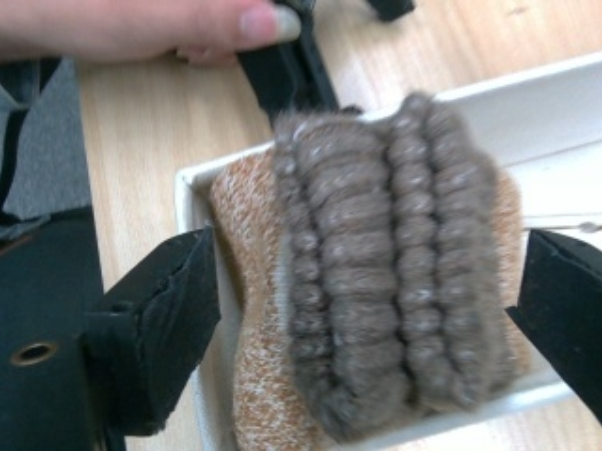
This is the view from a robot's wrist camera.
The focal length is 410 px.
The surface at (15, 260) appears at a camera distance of 13.6 inches.
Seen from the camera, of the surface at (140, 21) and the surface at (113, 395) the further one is the surface at (140, 21).
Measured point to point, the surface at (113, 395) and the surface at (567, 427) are 8.9 inches apart.
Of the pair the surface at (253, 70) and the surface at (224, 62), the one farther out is the surface at (224, 62).
